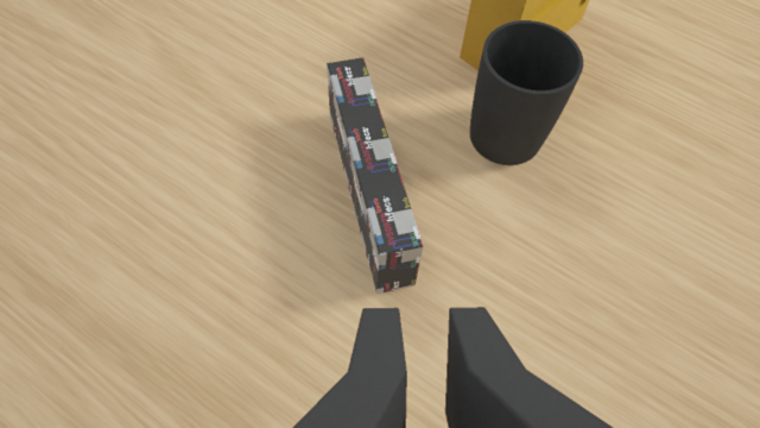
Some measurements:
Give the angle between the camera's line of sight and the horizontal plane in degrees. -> 60
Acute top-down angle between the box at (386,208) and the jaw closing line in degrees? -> 77
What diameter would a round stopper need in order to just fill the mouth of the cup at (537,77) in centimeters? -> 6
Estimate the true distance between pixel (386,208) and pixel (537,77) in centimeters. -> 16
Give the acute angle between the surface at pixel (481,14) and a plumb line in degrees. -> 0
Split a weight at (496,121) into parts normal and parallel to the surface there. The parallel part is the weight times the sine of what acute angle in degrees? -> 87
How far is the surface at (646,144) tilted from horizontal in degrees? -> 0
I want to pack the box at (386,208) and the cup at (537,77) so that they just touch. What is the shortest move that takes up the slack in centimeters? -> 7
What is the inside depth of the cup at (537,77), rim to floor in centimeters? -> 8
